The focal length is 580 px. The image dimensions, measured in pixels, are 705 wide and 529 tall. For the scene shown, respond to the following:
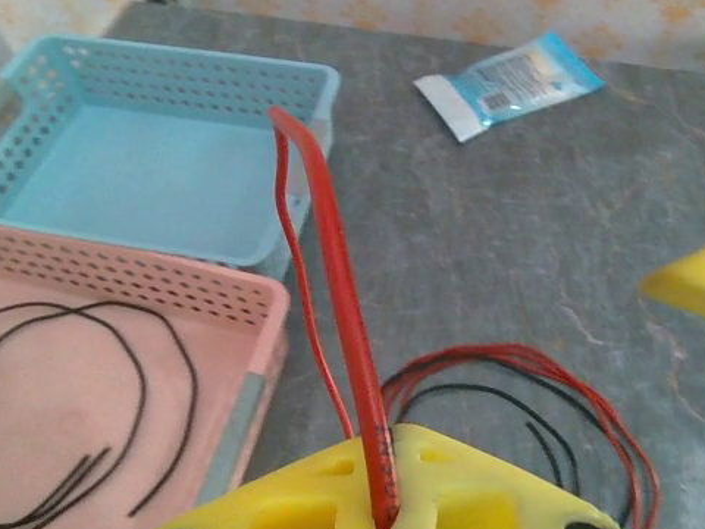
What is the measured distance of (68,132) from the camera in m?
0.586

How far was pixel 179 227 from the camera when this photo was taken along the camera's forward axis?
51.6cm

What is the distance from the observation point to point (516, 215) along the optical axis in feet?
1.643

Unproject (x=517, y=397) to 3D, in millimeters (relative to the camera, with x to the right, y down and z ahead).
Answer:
(121, 97, 416)

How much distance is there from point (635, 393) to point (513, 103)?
295 mm

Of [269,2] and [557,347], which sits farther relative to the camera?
[269,2]

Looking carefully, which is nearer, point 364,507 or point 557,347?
point 364,507

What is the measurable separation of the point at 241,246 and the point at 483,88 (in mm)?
281

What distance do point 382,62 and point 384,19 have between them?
0.412ft

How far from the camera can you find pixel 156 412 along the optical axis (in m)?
0.428

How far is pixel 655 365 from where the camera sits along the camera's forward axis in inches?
16.51

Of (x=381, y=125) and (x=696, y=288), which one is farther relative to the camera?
(x=381, y=125)

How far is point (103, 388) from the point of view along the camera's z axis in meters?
0.440

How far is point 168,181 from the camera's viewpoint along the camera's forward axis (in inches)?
21.47

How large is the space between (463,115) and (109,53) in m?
0.337

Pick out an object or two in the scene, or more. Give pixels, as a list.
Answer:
- red cable (338, 297)

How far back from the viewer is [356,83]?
60.5 cm

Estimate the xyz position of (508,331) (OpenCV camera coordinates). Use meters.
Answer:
(0.122, 0.052, 0.443)
